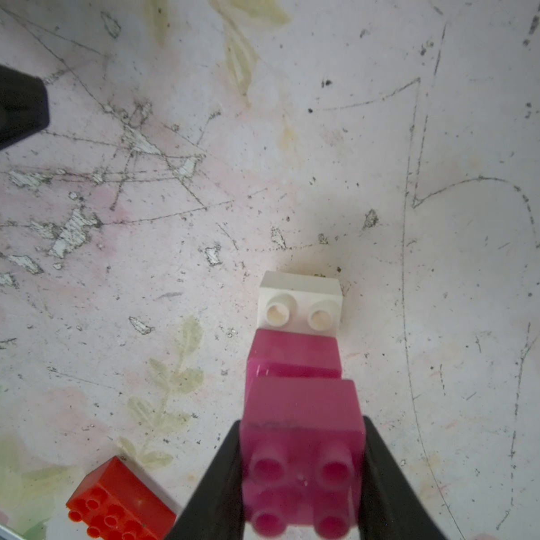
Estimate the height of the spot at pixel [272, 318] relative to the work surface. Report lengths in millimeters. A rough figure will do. Relative to the work surface, the height of the spot at pixel [272, 318] is 60 millimeters.
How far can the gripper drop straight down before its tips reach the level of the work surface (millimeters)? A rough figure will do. The fingertips are 86 millimeters off the work surface.
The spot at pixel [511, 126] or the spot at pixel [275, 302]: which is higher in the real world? Of the spot at pixel [511, 126] and the spot at pixel [275, 302], the spot at pixel [275, 302] is higher.
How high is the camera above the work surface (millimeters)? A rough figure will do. The camera is 163 millimeters above the work surface.
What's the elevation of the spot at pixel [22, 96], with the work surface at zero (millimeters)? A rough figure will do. Measured up from the work surface, the spot at pixel [22, 96] is at 64 millimeters.
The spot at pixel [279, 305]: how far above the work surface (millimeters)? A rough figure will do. The spot at pixel [279, 305] is 60 millimeters above the work surface.
